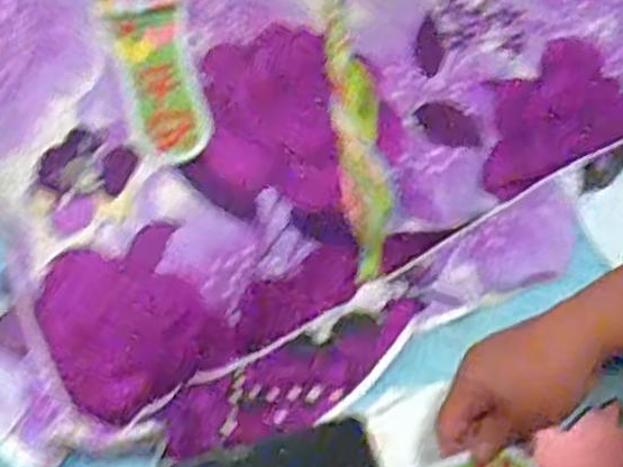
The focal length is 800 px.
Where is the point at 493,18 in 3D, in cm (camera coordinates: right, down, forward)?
(16.0, -18.9, 68.4)

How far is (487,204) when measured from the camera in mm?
666

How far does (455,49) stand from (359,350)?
10.35 inches

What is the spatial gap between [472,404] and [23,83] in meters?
0.40

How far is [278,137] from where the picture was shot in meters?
0.61

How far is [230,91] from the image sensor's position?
2.004 feet

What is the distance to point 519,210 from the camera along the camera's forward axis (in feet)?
2.21

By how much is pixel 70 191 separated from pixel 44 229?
3.2 cm

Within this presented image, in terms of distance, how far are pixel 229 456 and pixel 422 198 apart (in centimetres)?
24.2

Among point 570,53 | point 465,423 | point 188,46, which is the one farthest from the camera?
point 570,53

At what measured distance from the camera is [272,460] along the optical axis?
1.849ft

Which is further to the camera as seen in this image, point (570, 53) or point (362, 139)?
point (570, 53)

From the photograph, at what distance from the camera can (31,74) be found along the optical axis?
2.036 feet

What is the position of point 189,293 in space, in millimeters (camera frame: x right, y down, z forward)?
(-85, 41, 582)

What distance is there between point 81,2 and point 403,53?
259mm

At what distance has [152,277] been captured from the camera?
0.58 metres

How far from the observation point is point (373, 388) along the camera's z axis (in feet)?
1.97

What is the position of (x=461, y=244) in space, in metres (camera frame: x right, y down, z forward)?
(0.123, 0.009, 0.656)

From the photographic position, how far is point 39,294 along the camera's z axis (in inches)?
22.94

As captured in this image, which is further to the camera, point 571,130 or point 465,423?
point 571,130

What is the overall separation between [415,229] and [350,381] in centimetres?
13.1

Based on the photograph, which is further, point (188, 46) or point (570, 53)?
point (570, 53)

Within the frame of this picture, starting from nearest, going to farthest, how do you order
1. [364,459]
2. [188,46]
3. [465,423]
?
[465,423], [364,459], [188,46]
